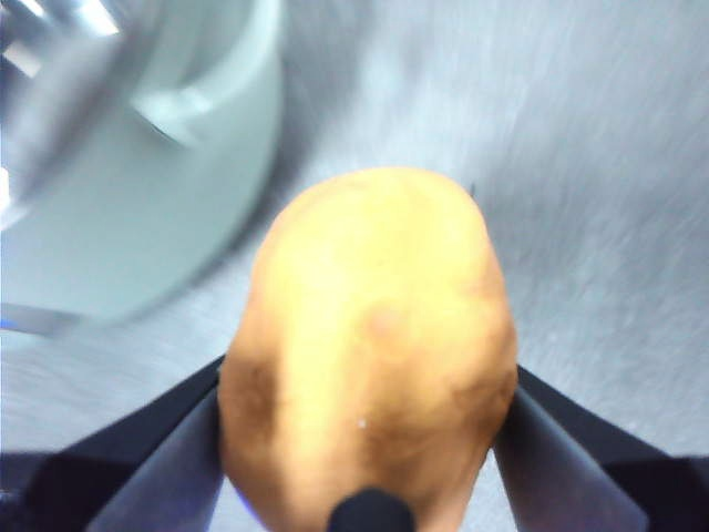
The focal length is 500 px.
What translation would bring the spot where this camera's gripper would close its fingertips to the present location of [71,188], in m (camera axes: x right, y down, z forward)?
(-0.095, -0.051, 0.030)

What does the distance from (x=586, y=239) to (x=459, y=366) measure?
0.199 metres

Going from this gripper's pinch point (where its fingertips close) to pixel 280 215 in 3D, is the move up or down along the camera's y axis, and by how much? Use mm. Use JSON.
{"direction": "up", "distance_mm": 36}

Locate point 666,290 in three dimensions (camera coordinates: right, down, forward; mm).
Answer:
(148, 13, 245)

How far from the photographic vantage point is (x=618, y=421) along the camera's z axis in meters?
0.240

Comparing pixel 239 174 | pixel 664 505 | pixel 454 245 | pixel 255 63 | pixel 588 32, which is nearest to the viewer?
pixel 664 505

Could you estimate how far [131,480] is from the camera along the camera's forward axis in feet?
0.272

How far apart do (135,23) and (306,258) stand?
0.117 meters

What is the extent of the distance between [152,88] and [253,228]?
126 mm

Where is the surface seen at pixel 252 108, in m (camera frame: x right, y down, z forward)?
(-0.051, -0.072, 0.230)

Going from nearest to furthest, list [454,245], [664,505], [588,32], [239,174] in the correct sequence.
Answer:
1. [664,505]
2. [454,245]
3. [239,174]
4. [588,32]

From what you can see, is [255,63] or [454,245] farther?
[255,63]

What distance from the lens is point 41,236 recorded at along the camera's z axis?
0.171m

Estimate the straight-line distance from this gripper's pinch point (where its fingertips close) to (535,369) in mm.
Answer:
147

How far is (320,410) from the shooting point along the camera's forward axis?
7.9 centimetres

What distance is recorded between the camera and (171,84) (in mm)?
169

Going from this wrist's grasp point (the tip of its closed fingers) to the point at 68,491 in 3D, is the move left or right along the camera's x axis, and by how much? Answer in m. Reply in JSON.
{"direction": "left", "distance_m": 0.040}

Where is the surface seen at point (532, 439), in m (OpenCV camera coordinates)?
(0.037, 0.038, 0.109)

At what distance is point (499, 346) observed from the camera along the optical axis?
0.297 feet

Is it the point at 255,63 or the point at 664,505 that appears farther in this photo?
the point at 255,63

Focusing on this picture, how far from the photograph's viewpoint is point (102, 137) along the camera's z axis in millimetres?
161

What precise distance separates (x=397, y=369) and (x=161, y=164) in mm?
145

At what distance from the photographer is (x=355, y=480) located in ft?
0.255

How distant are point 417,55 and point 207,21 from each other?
14.2cm

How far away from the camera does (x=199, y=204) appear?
0.221 metres

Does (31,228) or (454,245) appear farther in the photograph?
(31,228)
